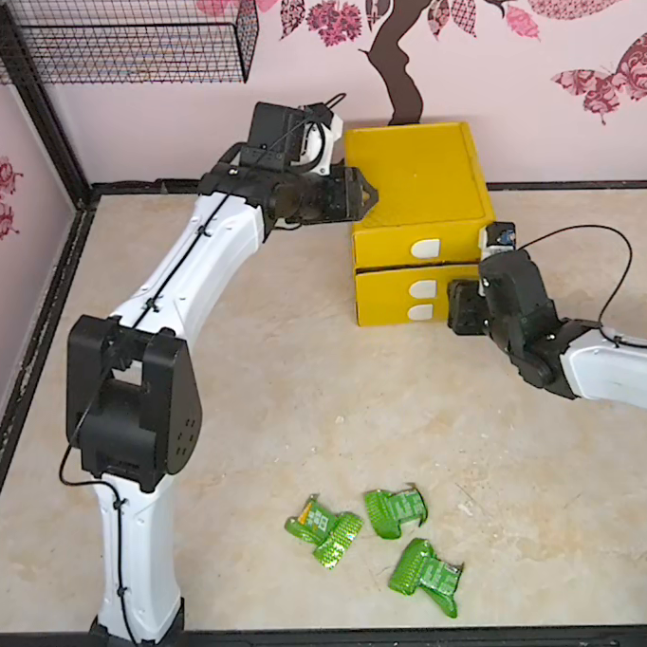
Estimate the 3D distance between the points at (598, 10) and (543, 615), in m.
0.82
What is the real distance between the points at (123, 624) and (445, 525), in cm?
39.2
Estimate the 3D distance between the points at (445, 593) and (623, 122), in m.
0.81
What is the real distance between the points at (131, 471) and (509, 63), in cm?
83.5
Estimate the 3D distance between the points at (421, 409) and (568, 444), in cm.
20.4
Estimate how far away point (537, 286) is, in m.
0.74
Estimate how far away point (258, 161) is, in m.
0.74
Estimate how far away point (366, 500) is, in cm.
87.6
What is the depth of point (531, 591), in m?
0.81
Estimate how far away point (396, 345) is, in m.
1.03
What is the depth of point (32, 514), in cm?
87.7
